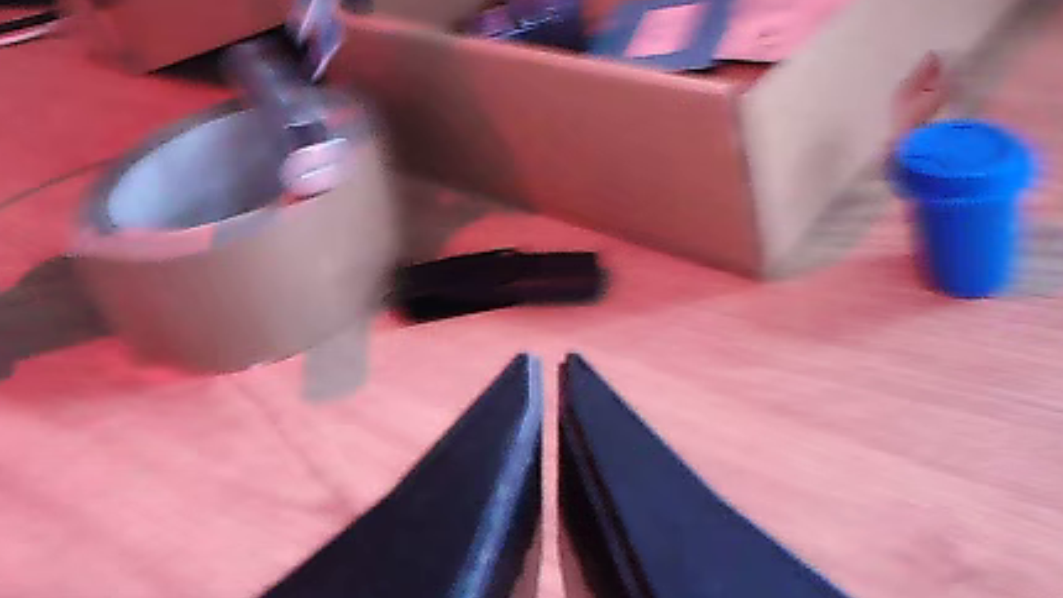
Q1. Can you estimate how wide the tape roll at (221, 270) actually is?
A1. Approx. 0.104 m.

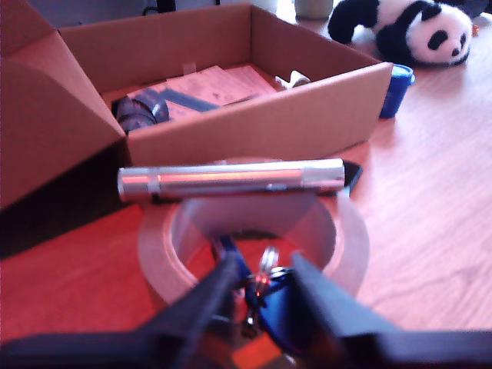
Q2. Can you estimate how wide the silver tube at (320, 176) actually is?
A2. Approx. 0.015 m.

